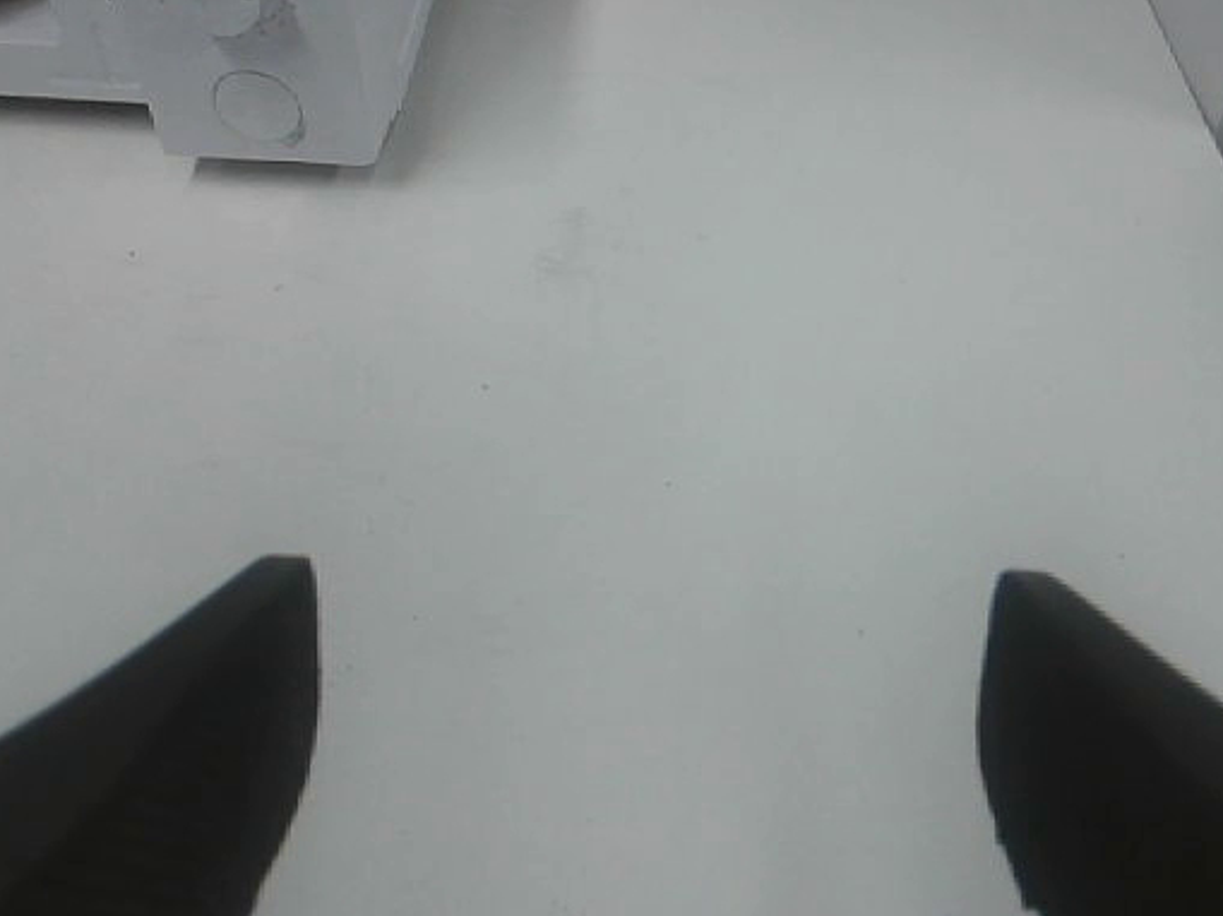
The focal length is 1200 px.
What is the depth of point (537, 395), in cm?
45.8
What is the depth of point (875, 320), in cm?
49.3
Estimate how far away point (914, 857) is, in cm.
34.7
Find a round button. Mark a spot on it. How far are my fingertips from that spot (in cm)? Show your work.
Where the fingertips would meet: at (665, 646), depth ≈ 12.0 cm
Round button: at (255, 104), depth ≈ 50.2 cm
Forward = object depth - fingertip depth = 50.2 - 12.0 = 38.2 cm
Right of the fingertips ≈ -17.0 cm
Down from the fingertips ≈ -12.7 cm
Straight-line distance = √(forward² + right² + down²) = √(38.2² + (-17.0)² + (-12.7)²) = 43.7 cm
